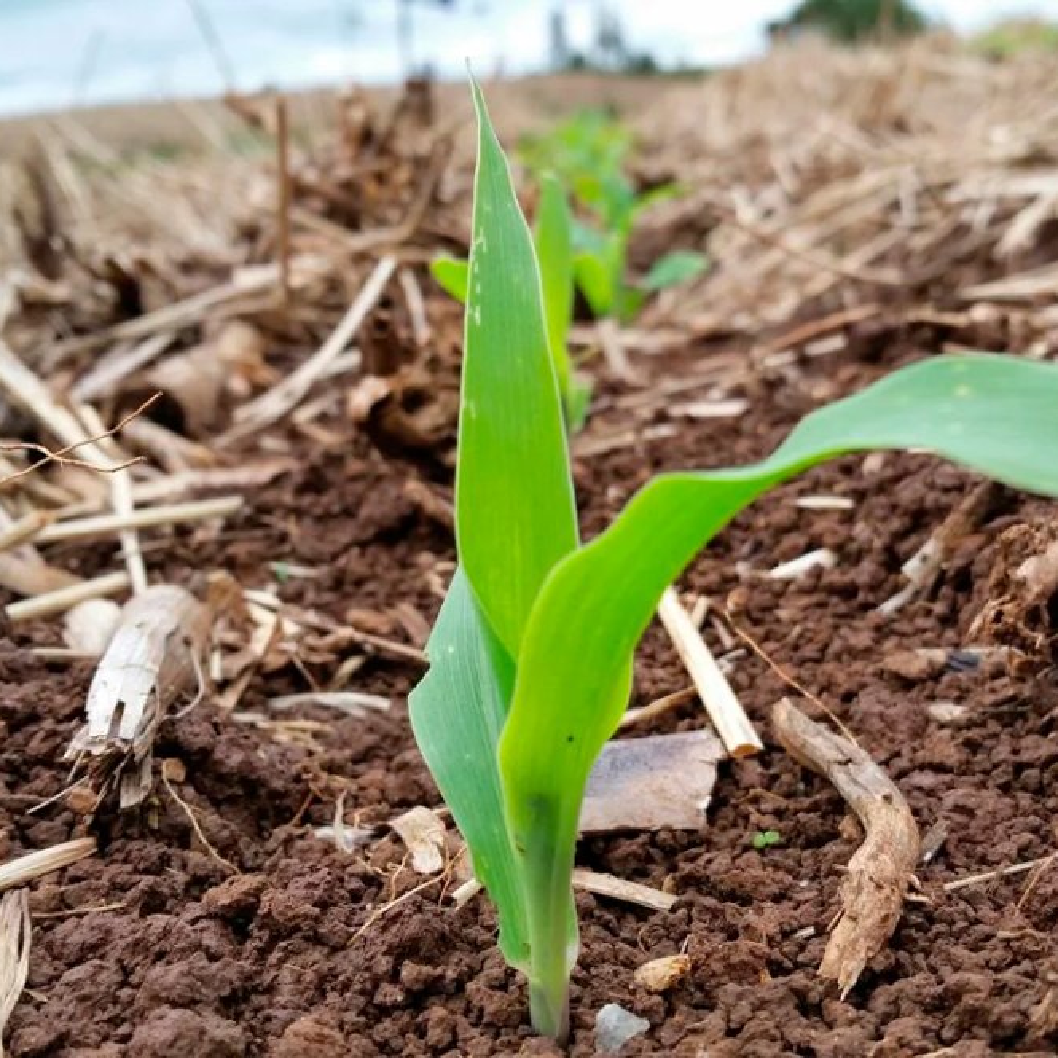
Which is the more faraway one, the leaf blade at column 472, row 749 or the young corn plant at column 552, row 292? Answer in JSON.
Answer: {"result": "young corn plant"}
Need depth of the wood stick at column 877, row 848 from the camera. Use inches. Answer in JSON.
Answer: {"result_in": 13.1}
What's the camera's distance to pixel column 286, row 324 in inches? Answer in JSON.
Answer: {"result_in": 26.2}
Does the camera see the broad green leaf at column 509, row 410 at a greater distance than the green sprout at column 607, row 212? Answer in JSON.
Answer: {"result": false}
